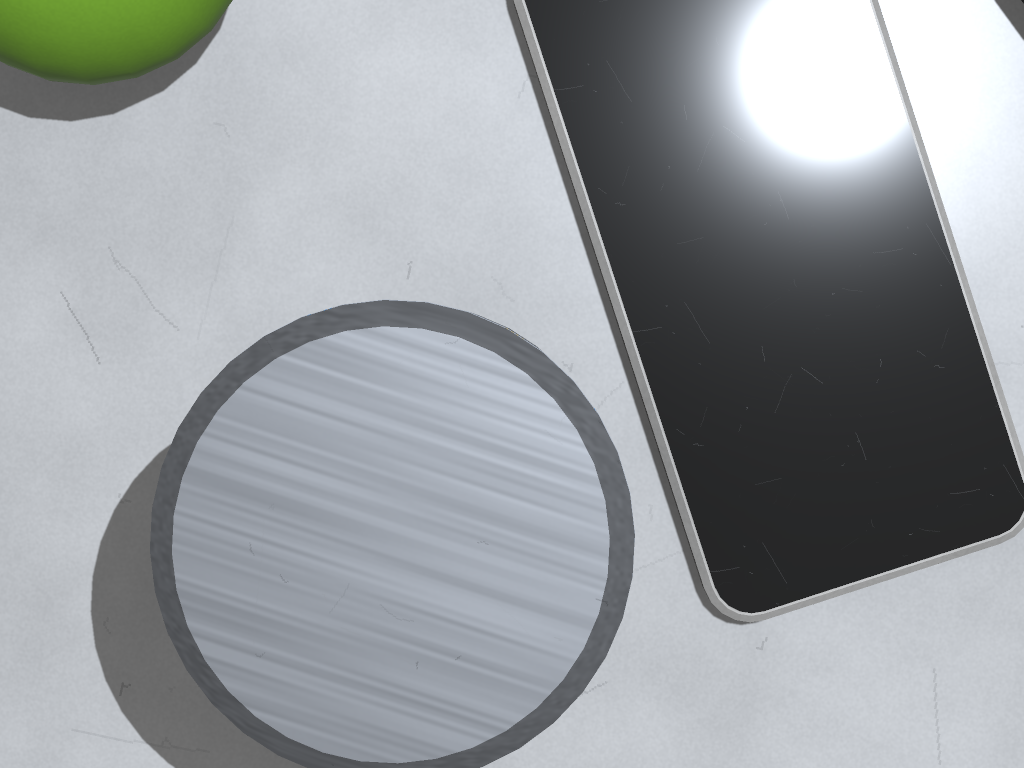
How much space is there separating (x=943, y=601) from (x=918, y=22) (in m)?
0.12

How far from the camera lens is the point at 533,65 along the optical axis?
42.5cm

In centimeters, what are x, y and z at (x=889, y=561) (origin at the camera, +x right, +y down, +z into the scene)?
(7.5, 3.5, 42.1)

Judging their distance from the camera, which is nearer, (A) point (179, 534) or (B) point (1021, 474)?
(A) point (179, 534)

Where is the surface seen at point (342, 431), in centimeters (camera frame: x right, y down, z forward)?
(-2.5, 0.7, 31.9)

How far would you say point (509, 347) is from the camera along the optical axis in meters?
0.32

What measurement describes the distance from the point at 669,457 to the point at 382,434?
0.11 metres

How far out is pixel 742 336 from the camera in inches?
16.53

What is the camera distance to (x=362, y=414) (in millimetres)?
318

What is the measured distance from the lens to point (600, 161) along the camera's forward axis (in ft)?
1.37

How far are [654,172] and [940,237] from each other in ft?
0.19

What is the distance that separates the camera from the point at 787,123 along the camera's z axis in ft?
1.37

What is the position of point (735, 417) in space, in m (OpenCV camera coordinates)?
(0.044, 0.007, 0.420)

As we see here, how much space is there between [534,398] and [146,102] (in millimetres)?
146

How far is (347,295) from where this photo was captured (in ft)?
1.40

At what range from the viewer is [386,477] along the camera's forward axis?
0.32 m

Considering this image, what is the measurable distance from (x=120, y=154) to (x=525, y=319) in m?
0.09

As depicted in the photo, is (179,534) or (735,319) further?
(735,319)

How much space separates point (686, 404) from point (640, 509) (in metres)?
0.03

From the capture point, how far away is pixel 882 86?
41.8 centimetres
